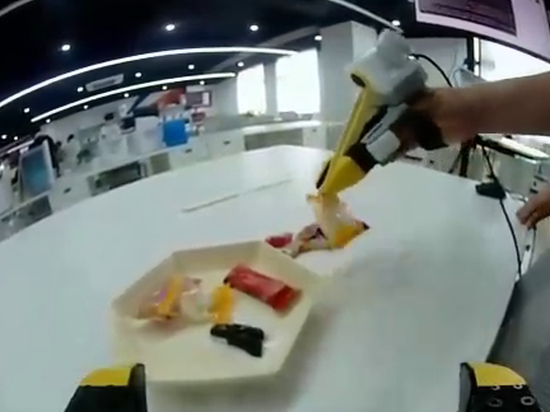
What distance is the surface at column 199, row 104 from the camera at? 512.8 cm
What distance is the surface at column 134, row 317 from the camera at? 23.7 cm
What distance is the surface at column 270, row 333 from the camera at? 22.0 cm
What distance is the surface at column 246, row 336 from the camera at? 20.7 cm
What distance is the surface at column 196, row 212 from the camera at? 55.9 cm
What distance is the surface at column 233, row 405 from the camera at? 15.6 cm
